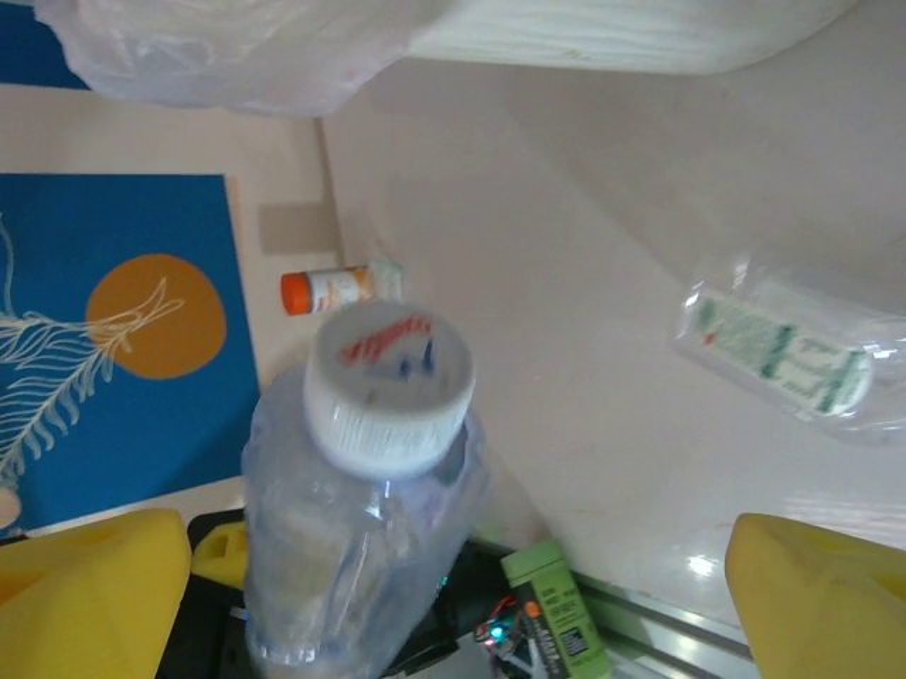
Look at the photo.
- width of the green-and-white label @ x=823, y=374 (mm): 28
